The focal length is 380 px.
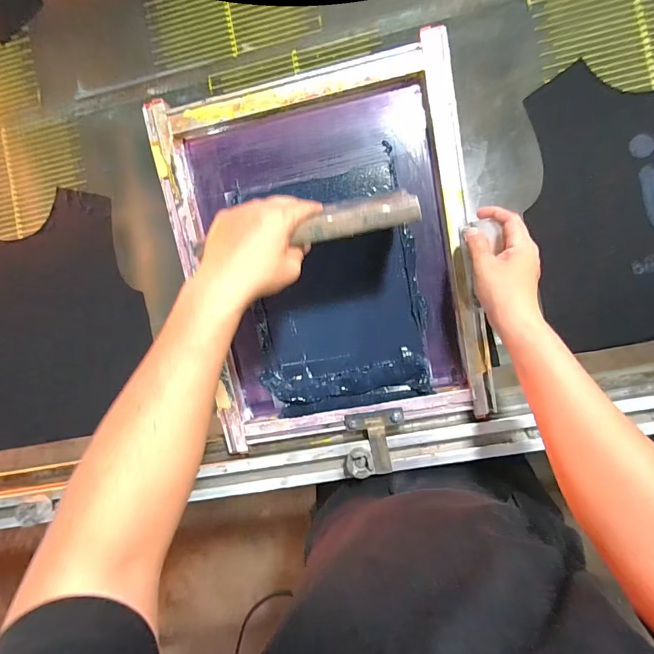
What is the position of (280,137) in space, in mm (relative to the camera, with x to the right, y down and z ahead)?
(-63, -261, 522)

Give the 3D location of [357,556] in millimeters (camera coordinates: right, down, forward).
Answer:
(28, 205, 339)

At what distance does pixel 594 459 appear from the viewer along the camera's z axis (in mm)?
323

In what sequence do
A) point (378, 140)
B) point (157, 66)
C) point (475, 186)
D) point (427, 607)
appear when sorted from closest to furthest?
point (427, 607) < point (378, 140) < point (475, 186) < point (157, 66)

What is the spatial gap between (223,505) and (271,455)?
37.63 inches

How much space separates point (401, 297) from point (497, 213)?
164 mm

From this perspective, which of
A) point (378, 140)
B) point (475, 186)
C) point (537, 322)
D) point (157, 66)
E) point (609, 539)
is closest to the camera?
point (609, 539)

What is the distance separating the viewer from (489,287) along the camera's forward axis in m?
0.417

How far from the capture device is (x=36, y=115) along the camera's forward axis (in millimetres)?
666

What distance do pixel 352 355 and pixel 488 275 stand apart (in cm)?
22.7

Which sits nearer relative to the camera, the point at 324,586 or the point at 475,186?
the point at 324,586

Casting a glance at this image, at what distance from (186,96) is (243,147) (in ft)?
0.633

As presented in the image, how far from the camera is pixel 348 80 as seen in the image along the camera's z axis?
48.0 cm

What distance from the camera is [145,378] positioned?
0.964 ft

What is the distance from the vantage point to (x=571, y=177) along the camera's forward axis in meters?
0.551

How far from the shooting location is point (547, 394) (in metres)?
0.363

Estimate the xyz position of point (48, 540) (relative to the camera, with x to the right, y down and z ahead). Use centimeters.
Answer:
(-17.9, 13.8, 24.5)

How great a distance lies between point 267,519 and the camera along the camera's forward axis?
54.86 inches

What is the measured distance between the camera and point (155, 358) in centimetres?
30.2

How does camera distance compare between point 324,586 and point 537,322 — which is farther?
point 537,322

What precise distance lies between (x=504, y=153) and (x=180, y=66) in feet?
1.781

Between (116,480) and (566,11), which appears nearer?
(116,480)

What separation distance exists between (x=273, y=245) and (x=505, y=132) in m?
0.445
